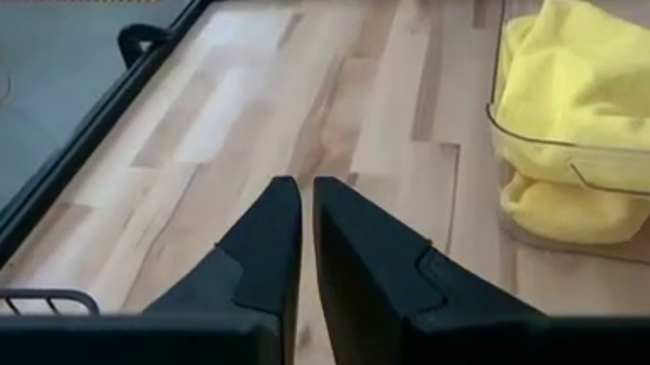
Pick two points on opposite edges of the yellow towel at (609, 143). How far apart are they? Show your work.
Physical size ≈ 14.3 cm
Opposite edges: (584, 241), (640, 28)
Size in the image = √((640 - 584)² + (241 - 28)²) = 220 px
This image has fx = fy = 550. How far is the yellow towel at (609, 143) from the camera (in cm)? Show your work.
Distance = focal length × physical size / size in the image = 550 × 14.3 / 220 = 35.8 cm
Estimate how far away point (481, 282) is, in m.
0.065
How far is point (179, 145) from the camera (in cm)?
55.0
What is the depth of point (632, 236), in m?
0.359
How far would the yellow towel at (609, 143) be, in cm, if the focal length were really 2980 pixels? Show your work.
Distance = focal length × physical size / size in the image = 2980 × 14.3 / 220 = 193.7 cm
